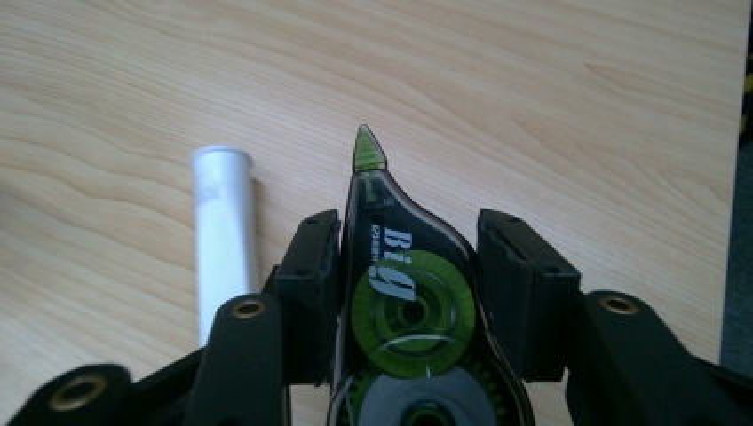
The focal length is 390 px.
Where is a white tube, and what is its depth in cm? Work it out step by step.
Position in the image: (222, 235)
Edges: (195, 246), (254, 243)
Apparent size = sqrt((254 - 195)^2 + (246 - 243)^2) = 59 px
Real size: about 2.2 cm
Depth = focal length * real size / apparent size = 390 * 2.2 / 59 = 14.5 cm
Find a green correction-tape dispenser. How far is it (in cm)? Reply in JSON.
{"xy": [404, 293], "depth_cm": 8.5}
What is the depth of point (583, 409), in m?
0.064
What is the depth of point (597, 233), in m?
0.173
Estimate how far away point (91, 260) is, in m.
0.170
